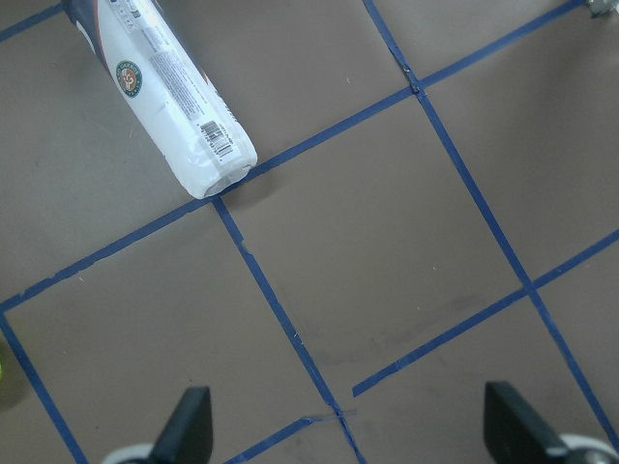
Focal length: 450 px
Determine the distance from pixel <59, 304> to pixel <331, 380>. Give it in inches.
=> I'd say 10.9 in.
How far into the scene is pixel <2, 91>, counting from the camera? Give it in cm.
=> About 43.8 cm.
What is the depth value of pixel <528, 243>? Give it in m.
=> 0.471 m from the camera.
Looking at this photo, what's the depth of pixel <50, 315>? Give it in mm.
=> Estimated at 433 mm.
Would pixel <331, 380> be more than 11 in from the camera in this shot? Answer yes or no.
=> Yes
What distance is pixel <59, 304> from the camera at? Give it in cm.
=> About 43.4 cm.
